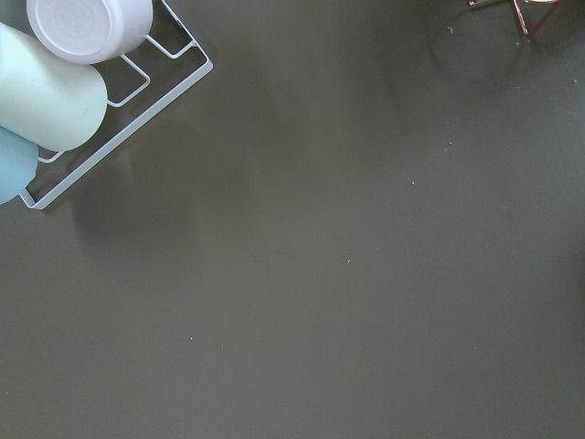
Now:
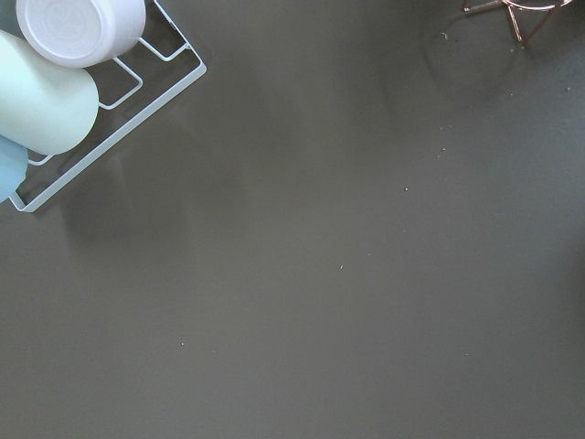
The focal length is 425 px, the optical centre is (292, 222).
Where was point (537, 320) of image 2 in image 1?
[545, 313]
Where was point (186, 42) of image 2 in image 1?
[192, 40]
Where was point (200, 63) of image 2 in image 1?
[207, 60]
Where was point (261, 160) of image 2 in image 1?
[268, 156]
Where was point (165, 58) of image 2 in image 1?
[172, 55]
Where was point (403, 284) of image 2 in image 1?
[410, 278]
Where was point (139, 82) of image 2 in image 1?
[146, 80]
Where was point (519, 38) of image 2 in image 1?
[525, 31]
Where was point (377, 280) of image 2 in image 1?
[385, 274]
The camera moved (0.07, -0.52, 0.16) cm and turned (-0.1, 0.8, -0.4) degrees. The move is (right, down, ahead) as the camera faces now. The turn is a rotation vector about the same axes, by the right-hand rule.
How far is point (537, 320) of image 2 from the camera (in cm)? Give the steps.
In image 1: (545, 313)
Lens distortion: small
With the camera's turn undone = (545, 313) rotated by (0.1, -0.8, 0.4) degrees = (536, 313)
Disparity in y = 313 − 320 = -7 px, too small to triangulate
Estimated depth ≈ 36.3 cm
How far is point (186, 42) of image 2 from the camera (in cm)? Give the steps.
In image 1: (192, 40)
Lens distortion: small
With the camera's turn undone = (192, 40) rotated by (0.1, -0.8, 0.4) degrees = (187, 38)
Disparity in y = 38 − 42 = -4 px, too small to triangulate
Estimated depth ≈ 40.1 cm
